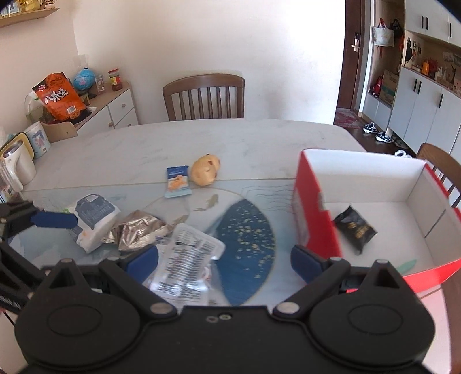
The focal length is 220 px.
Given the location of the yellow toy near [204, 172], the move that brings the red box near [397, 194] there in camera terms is 0.37m to the left, 0.04m up and 0.05m forward.
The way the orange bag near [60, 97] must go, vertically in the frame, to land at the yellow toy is down.
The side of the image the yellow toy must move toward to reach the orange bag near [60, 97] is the left.
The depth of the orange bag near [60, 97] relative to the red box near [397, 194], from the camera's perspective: farther.
